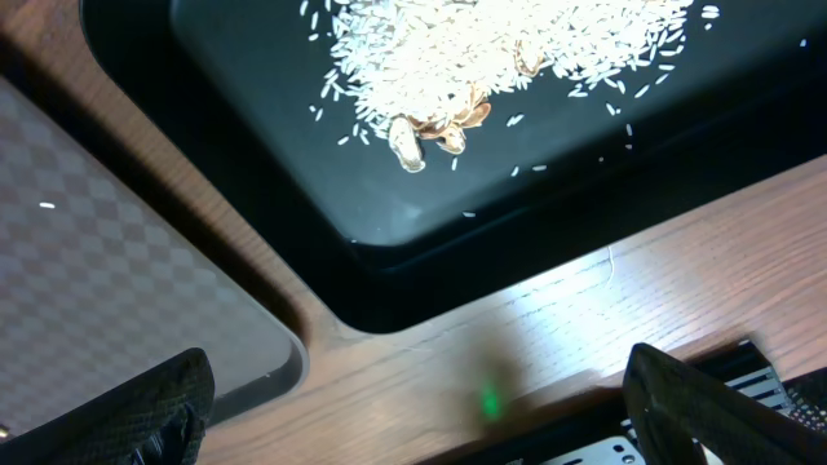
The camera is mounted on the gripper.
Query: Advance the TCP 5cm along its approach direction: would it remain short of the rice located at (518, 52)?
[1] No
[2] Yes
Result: [2]
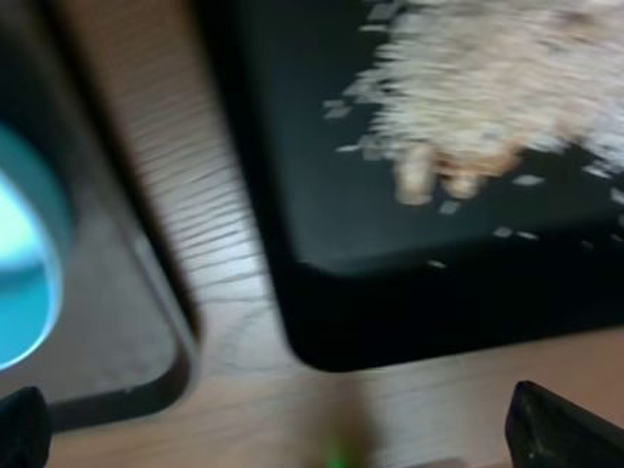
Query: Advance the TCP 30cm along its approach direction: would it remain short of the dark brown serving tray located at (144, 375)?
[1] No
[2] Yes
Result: [1]
